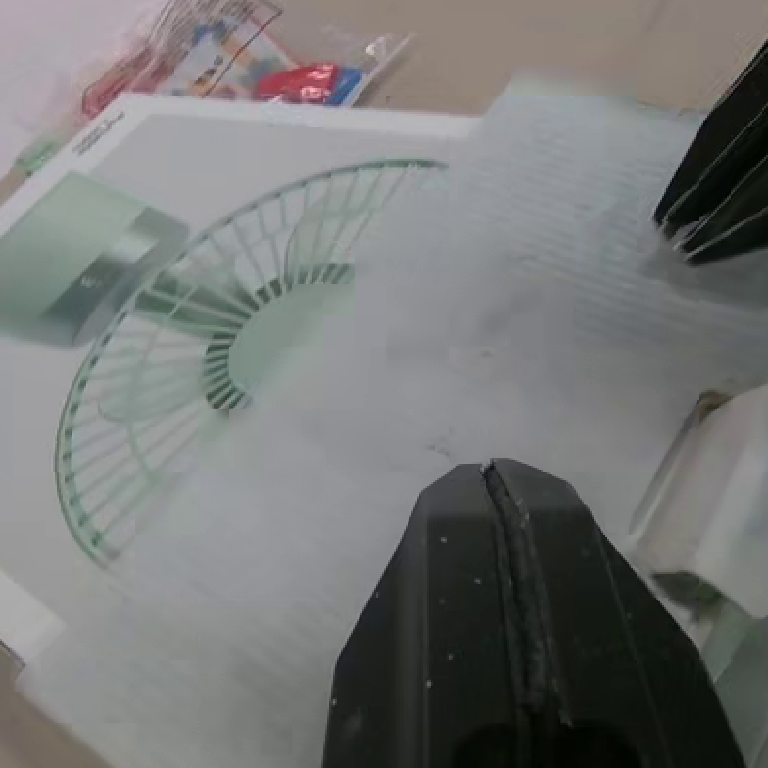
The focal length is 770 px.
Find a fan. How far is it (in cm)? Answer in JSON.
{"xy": [185, 353], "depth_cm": 16.1}
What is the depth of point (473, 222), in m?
0.141
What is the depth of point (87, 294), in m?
0.188
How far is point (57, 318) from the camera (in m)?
0.186
